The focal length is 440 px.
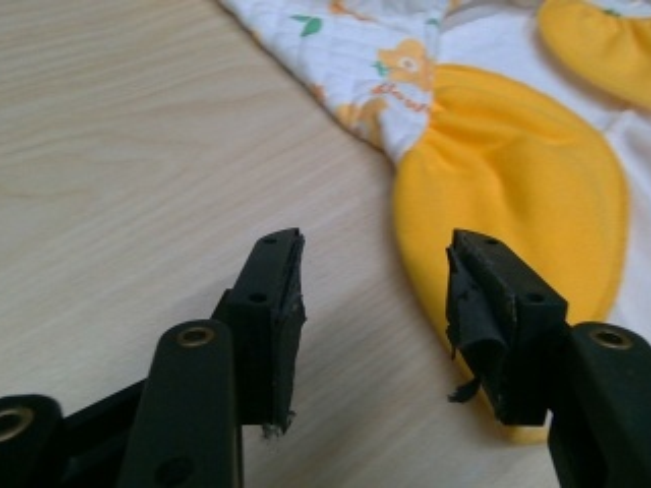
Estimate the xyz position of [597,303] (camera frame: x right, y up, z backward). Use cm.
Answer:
(8.5, -1.9, -13.5)

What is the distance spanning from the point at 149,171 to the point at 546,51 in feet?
0.609

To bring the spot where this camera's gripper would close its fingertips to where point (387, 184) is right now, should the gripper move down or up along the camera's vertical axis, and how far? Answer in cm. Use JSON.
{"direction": "up", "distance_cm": 2.9}

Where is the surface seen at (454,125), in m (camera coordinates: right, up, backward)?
(0.049, 0.045, -0.165)

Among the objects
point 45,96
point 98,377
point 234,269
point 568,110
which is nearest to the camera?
point 98,377

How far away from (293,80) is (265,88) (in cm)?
1.3

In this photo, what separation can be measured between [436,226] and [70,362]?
110 mm

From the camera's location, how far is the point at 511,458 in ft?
0.370

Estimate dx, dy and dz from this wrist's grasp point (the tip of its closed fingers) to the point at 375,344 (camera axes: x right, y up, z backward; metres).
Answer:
(0.001, -0.021, -0.011)

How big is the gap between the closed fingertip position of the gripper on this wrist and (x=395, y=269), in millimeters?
27

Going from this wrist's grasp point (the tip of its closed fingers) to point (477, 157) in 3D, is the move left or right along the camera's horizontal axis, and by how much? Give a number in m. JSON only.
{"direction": "right", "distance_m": 0.042}

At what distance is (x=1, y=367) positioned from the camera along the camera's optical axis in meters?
0.109

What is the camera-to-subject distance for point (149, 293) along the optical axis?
0.404 ft

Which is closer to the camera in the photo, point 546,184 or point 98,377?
point 98,377

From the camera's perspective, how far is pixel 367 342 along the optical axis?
0.124 m

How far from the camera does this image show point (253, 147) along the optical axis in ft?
0.513

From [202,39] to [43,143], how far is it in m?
0.076

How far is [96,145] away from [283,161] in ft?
0.202

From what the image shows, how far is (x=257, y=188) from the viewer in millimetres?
147

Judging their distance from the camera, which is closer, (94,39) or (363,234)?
(363,234)

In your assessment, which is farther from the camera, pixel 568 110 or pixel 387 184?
pixel 568 110

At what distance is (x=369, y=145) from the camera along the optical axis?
0.165 meters

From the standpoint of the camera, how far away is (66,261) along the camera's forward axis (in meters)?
0.125

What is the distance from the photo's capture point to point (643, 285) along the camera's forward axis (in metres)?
0.148

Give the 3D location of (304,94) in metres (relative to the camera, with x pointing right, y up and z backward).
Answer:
(-0.008, 0.059, -0.174)

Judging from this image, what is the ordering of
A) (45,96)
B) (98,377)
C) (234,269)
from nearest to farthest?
(98,377) → (234,269) → (45,96)

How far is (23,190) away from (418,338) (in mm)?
126
